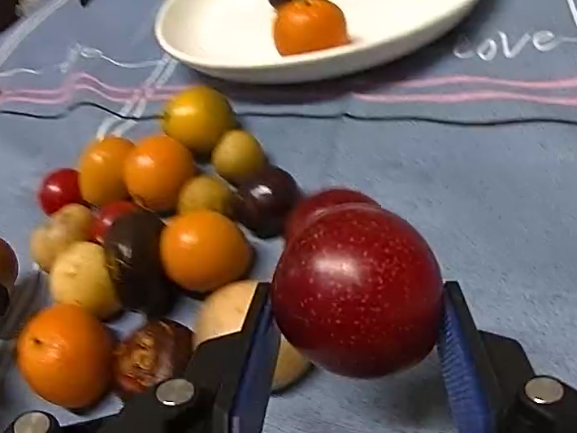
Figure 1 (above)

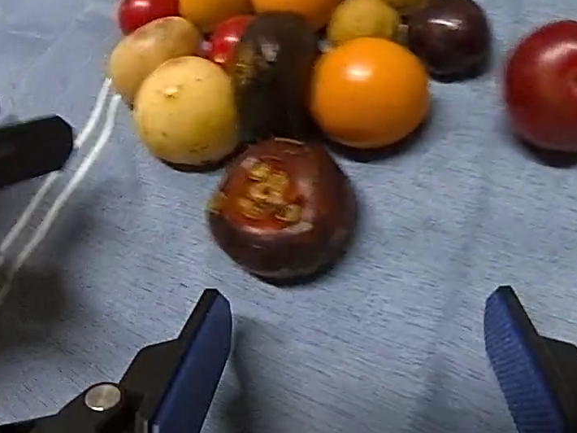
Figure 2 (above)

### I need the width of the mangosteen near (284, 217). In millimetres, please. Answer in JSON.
{"estimate_mm": 39}

